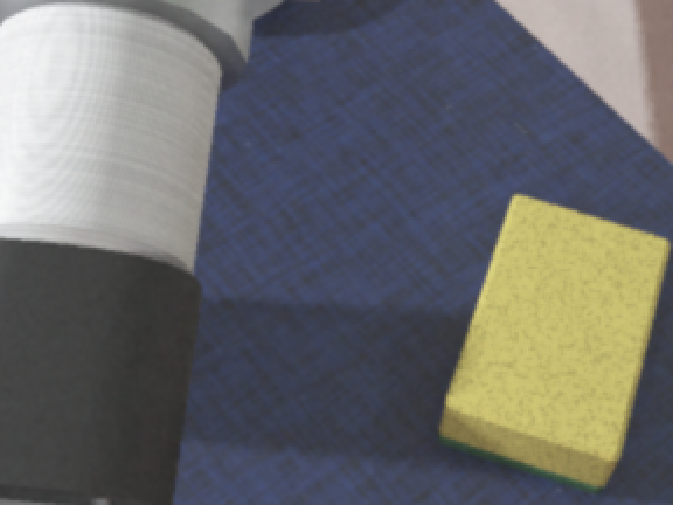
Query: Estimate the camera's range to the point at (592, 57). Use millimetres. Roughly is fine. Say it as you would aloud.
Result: One thousand one hundred seventy millimetres
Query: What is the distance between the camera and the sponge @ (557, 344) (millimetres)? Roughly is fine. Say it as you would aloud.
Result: Four hundred ninety-four millimetres
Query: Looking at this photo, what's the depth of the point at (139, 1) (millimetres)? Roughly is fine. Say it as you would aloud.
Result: Three hundred thirty-three millimetres
